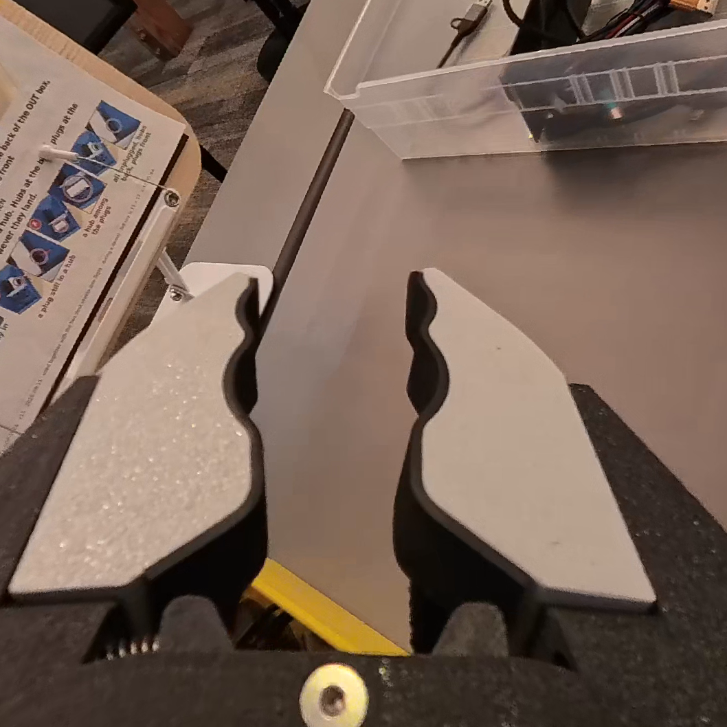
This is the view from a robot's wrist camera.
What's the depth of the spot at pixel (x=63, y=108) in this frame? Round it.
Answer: About 38 cm
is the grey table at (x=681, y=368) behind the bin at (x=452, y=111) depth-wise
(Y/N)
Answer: N
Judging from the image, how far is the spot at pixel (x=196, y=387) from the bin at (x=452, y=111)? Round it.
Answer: About 37 cm
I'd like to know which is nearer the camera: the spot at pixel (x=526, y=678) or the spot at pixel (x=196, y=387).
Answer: The spot at pixel (x=526, y=678)
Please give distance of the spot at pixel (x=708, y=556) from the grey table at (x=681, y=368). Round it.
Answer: About 27 cm
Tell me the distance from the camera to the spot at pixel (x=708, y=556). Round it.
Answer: About 7 cm
